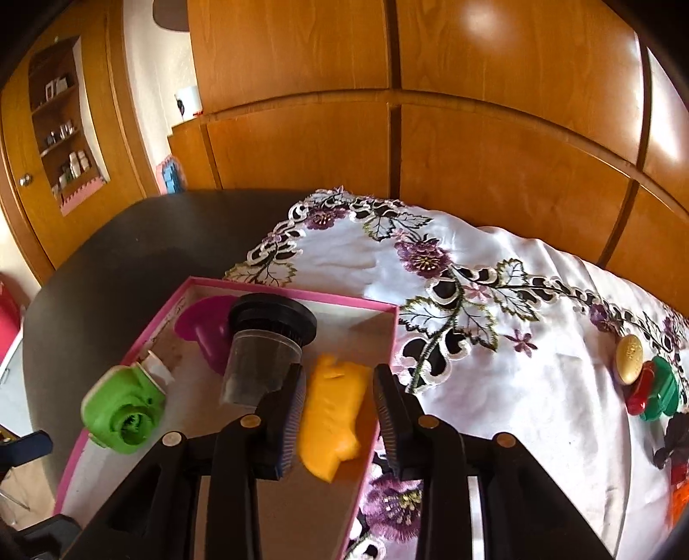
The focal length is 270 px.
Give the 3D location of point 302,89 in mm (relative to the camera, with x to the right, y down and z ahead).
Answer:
(-56, -322, 305)

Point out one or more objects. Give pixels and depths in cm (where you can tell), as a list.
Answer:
- beige disc (629,357)
- flowered cloth (517,366): 16.0 cm

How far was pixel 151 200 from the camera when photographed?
0.55 m

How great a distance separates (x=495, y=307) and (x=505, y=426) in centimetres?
10.6

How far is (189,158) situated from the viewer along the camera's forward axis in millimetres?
498

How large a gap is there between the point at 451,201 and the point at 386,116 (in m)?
0.16

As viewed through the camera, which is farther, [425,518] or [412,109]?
[412,109]

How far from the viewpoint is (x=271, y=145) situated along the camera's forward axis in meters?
0.40

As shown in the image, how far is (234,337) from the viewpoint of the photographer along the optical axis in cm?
14.8

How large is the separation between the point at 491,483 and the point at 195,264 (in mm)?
336

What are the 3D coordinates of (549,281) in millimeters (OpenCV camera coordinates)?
(229, -22, 220)

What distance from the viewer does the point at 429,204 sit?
1.211 ft

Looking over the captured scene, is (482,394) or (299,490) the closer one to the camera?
(299,490)

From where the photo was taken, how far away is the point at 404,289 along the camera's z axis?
0.22m

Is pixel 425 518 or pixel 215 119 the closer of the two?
pixel 425 518

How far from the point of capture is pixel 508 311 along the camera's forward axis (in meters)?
0.20

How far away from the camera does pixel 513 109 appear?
0.700 feet

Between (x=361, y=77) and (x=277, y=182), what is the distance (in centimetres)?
25.0
